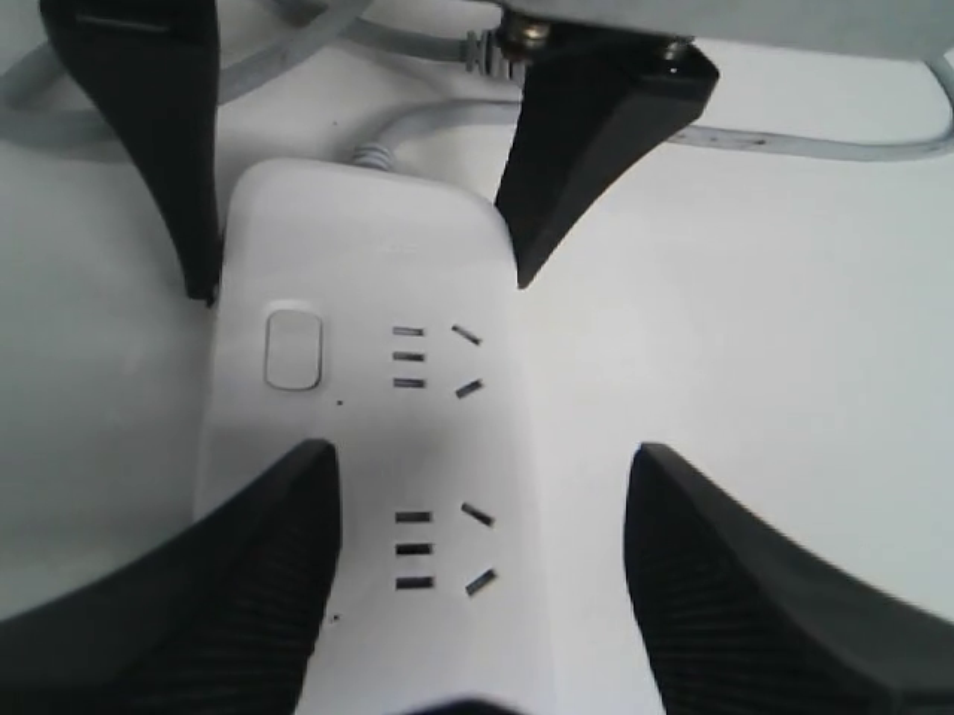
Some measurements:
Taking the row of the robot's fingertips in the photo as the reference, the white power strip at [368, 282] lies above it.
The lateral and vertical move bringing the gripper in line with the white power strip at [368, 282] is 1 inch left and 1 inch up.
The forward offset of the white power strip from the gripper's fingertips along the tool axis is 2 inches.
